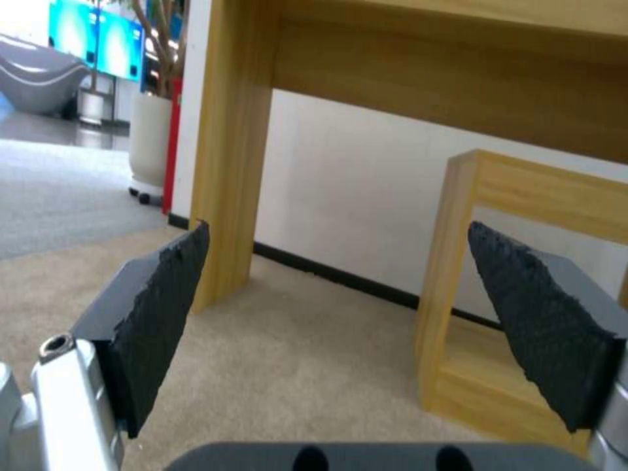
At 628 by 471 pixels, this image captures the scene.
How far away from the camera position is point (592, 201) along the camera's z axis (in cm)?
67.5

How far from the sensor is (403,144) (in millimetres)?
1416

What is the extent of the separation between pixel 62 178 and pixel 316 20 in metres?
1.878

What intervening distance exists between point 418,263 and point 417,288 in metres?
0.083

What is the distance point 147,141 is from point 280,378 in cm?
161.4

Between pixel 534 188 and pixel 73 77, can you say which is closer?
pixel 534 188

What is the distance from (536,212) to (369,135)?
0.844 m

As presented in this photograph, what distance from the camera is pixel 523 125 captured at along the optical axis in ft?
3.303

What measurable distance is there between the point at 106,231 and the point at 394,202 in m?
1.267

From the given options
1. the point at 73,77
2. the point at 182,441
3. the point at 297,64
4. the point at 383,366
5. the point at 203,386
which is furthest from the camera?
the point at 73,77

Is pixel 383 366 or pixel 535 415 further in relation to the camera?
pixel 383 366

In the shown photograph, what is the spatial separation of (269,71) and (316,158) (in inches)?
16.67

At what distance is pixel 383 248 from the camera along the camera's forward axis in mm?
1464

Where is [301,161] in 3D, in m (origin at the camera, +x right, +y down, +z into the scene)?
(-0.074, -0.261, 1.514)

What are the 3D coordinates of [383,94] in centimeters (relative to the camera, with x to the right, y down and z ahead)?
(22.7, -36.2, 109.4)

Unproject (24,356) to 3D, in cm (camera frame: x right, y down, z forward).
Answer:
(-58.2, 18.0, 63.0)

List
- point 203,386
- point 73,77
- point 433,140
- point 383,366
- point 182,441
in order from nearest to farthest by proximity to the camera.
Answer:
1. point 182,441
2. point 203,386
3. point 383,366
4. point 433,140
5. point 73,77

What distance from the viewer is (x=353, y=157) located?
4.808ft

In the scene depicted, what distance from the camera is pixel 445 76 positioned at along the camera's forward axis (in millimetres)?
1044

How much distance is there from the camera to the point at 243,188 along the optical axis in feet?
3.651

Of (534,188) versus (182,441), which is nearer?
(182,441)

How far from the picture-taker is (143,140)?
6.249ft

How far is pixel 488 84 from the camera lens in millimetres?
1018
